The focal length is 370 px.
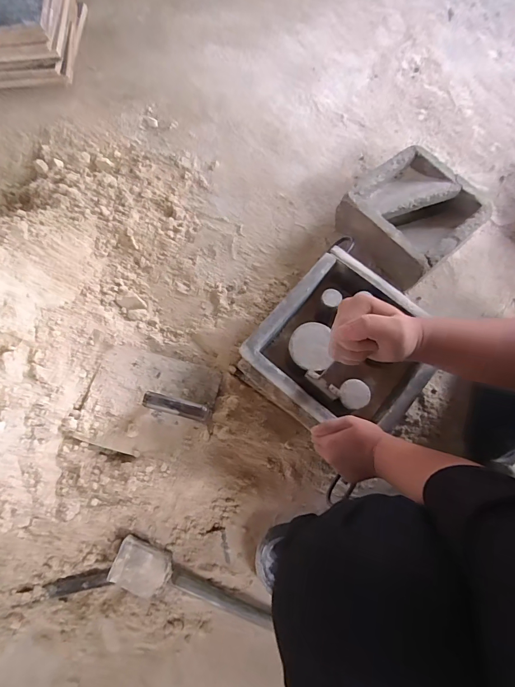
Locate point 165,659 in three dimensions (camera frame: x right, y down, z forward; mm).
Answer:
(-134, 464, 542)

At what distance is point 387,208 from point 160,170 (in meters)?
0.47

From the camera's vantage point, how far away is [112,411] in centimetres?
60.0

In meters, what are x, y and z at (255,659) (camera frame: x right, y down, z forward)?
(-0.003, 0.457, 0.536)

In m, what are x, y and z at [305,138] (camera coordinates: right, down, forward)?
(0.104, -0.444, 0.801)

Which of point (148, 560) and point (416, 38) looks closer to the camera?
point (148, 560)

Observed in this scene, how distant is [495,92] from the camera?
86.4cm

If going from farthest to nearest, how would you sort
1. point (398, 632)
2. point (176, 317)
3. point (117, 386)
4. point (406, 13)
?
point (406, 13) → point (176, 317) → point (117, 386) → point (398, 632)

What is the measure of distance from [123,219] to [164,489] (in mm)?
490

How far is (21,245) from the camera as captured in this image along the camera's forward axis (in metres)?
0.58

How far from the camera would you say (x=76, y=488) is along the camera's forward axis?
0.56m

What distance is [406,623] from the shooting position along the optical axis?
10.57 inches

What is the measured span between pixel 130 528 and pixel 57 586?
0.13 m

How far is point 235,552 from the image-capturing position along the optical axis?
0.58 metres

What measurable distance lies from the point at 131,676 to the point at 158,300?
1.930 ft

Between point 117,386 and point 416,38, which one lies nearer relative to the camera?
point 117,386

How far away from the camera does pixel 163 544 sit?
0.56 m

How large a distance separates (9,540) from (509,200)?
42.87 inches

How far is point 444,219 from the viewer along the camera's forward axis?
0.70 m

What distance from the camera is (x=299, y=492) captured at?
60.9 centimetres

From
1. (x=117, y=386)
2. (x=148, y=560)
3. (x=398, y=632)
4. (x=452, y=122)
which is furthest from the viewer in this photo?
(x=452, y=122)

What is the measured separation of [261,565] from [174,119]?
871 mm

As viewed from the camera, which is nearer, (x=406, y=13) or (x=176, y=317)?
(x=176, y=317)
